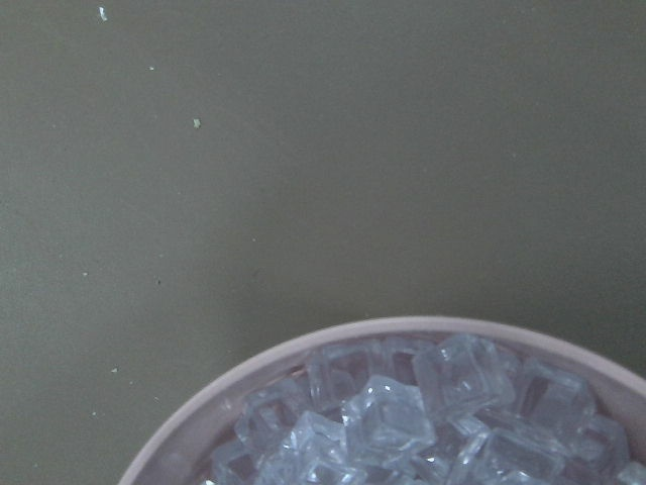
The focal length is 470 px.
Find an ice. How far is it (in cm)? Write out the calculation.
Pixel: (389, 428)
Endpoints: (347, 436), (422, 407)
Size in pixels = √((422 - 347)² + (436 - 407)²) = 80 px
Actual size ≈ 2.8 cm
Distance from the camera = focal length · actual size / size in pixels = 470 · 2.8 / 80 = 16.4 cm
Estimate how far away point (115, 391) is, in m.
0.234
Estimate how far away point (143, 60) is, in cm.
22.7
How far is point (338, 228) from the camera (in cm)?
22.0
